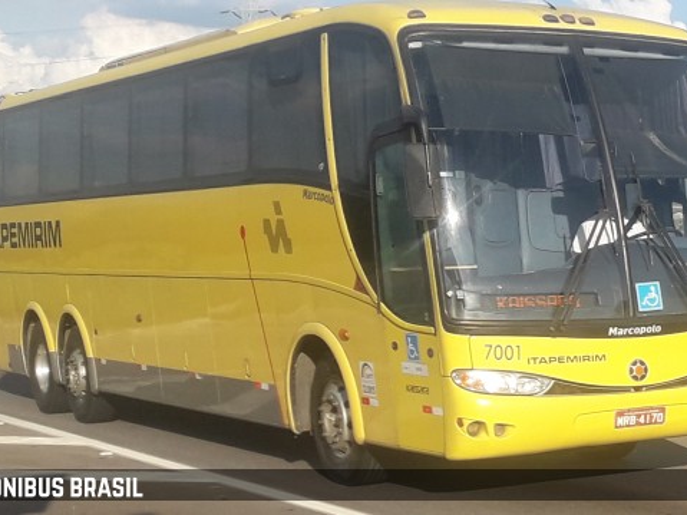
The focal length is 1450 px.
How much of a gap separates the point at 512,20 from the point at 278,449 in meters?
4.85

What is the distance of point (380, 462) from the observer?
1093cm

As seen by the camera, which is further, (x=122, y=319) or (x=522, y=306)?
(x=122, y=319)

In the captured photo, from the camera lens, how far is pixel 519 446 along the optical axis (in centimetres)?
954

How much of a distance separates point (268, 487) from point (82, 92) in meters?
6.71

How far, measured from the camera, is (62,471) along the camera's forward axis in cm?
1230

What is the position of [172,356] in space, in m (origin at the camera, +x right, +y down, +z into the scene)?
(-1.65, 0.95, 14.08)

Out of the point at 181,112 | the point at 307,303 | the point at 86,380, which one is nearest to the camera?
the point at 307,303

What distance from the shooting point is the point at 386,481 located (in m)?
11.1

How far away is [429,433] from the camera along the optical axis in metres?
9.77

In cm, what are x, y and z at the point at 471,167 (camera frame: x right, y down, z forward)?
(86, -61, 982)

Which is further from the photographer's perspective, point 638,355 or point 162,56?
point 162,56

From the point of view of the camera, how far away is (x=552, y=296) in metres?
9.68

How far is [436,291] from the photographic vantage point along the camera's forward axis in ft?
31.6

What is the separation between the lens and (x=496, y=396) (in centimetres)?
951

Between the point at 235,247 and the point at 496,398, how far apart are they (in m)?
3.81

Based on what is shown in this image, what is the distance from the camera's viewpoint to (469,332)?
9504 mm

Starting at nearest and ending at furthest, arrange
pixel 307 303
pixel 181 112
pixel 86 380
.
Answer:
pixel 307 303 → pixel 181 112 → pixel 86 380

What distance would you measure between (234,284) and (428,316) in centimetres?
336

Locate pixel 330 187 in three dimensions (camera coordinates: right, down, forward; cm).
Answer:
(-10, -53, 1094)

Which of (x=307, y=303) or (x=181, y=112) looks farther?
(x=181, y=112)

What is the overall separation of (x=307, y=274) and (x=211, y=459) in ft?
7.65

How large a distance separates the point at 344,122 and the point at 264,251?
169cm
